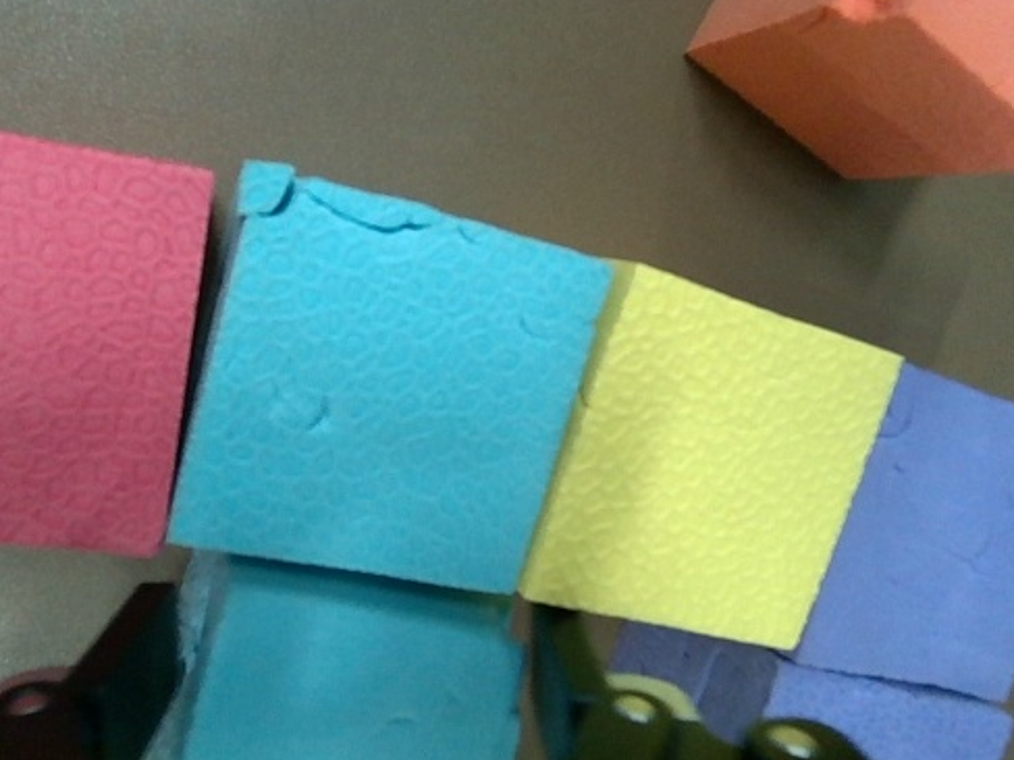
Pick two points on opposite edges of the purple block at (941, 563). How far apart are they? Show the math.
Physical size ≈ 6.0 cm
Edge pixels: (898, 681), (1001, 400)
Size in the image = √((1001 − 898)² + (681 − 400)²) = 299 px
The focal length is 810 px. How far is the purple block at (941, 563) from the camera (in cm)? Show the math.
Depth = focal length × physical size / size in the image = 810 × 6.0 / 299 = 16.3 cm
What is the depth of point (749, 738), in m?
0.105
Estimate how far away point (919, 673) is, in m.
0.163
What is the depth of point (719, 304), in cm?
13.4
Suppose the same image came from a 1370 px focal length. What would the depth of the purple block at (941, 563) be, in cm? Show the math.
Depth = focal length × physical size / size in the image = 1370 × 6.0 / 299 = 27.5 cm
